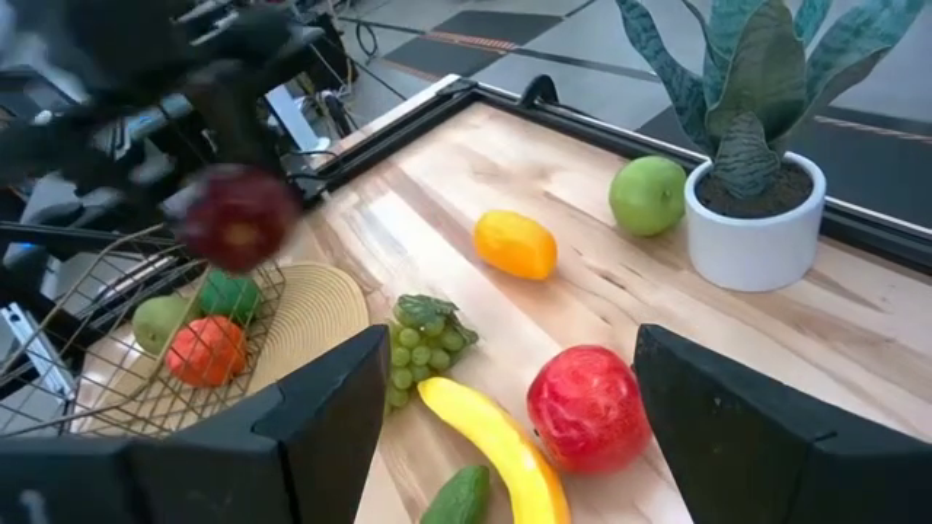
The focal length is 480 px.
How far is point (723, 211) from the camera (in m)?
0.358
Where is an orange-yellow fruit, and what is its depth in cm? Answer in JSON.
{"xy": [516, 243], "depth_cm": 44.9}
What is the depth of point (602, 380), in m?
0.288
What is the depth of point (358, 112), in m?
3.586
